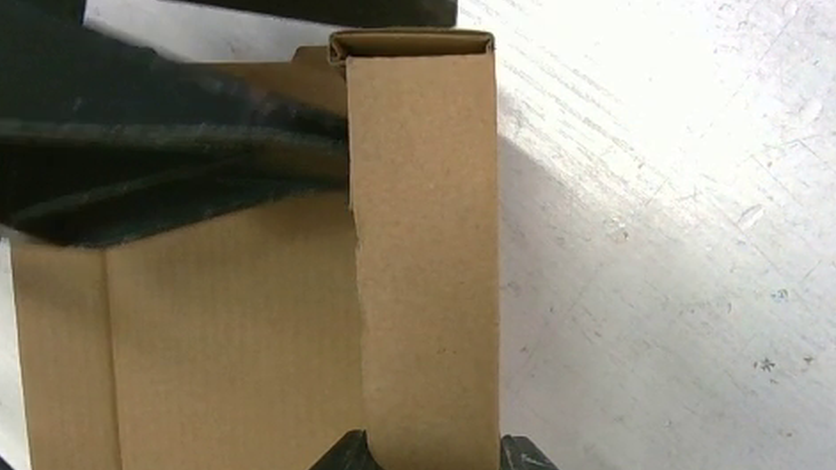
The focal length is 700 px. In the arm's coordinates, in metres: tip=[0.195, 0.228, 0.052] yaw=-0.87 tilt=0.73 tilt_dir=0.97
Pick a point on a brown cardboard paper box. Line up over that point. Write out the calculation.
Brown cardboard paper box: pixel (201, 359)
Spot straight below the gripper: (426, 422)
Gap right in the image ~ -0.076 m
Gap up in the image ~ 0.004 m
Image right, in the arm's axes = (cos(yaw), sin(yaw)) = (cos(-0.87), sin(-0.87)) = (0.645, -0.764)
Image up, in the arm's axes = (-sin(yaw), cos(yaw)) = (0.764, 0.645)
Move = gap right * image right + gap up * image up = -0.076 * (0.645, -0.764) + 0.004 * (0.764, 0.645) = (-0.046, 0.061) m
New position = tip + move = (0.195, 0.228) + (-0.046, 0.061) = (0.149, 0.289) m
Length of the move = sqrt((-0.046)**2 + 0.061**2) = 0.076 m
Lined up already (within 0.02 m)? 0.076 >= 0.02, so no
